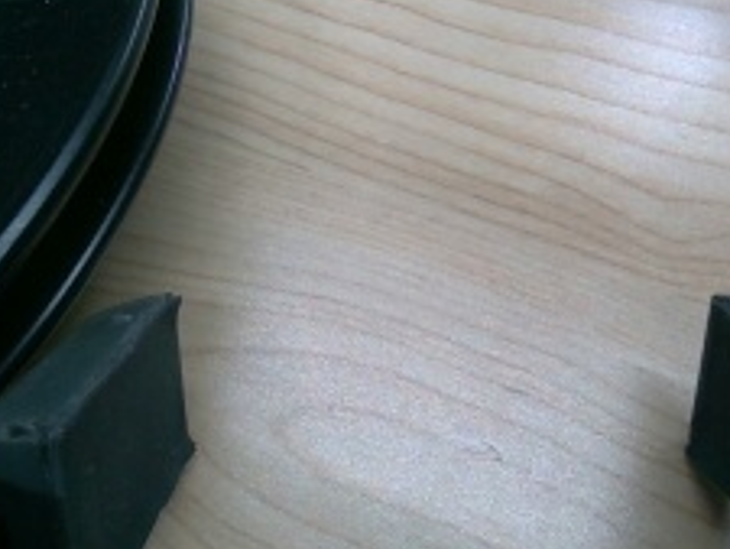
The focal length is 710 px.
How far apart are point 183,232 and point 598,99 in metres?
0.08

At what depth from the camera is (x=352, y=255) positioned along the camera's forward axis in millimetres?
119

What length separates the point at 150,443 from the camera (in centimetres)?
7.9

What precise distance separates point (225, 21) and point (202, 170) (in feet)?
0.13

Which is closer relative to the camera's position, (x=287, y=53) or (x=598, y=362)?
(x=598, y=362)

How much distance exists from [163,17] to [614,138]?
0.267 feet

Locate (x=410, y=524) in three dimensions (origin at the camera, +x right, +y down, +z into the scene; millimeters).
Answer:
(6, 35, 96)

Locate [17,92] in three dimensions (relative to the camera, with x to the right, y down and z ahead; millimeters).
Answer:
(-49, -26, 101)

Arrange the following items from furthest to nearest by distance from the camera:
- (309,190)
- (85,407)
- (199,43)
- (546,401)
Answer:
(199,43), (309,190), (546,401), (85,407)

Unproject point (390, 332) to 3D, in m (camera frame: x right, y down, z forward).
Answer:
(0.004, 0.009, 0.112)

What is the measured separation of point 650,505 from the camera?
0.10 meters

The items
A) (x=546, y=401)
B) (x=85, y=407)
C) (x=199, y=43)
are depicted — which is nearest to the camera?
(x=85, y=407)

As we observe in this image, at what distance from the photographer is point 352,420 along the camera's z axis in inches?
4.11

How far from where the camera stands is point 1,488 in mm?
60

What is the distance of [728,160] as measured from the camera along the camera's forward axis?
0.13 meters

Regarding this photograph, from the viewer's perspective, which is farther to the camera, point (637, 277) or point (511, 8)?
point (511, 8)

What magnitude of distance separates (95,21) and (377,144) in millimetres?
52

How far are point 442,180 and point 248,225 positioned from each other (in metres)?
0.04

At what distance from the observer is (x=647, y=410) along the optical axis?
0.340 feet

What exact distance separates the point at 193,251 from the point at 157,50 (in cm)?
3.4

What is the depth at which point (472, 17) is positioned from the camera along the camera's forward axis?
5.86 inches

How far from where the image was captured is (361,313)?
114mm

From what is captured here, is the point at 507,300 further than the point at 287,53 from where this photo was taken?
No
